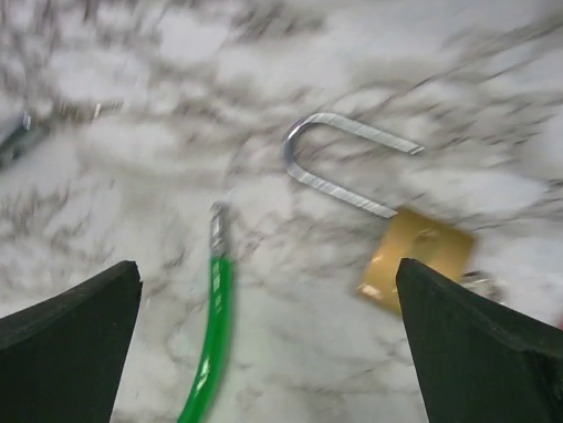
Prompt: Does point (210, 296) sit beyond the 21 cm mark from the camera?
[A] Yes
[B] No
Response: [A] Yes

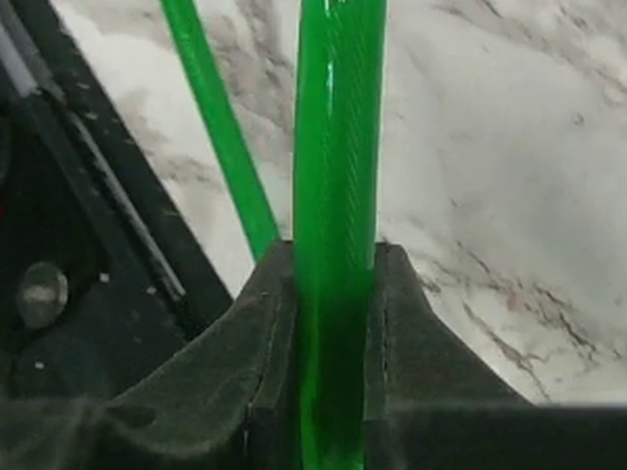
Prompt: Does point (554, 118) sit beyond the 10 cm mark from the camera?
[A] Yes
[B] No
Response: [A] Yes

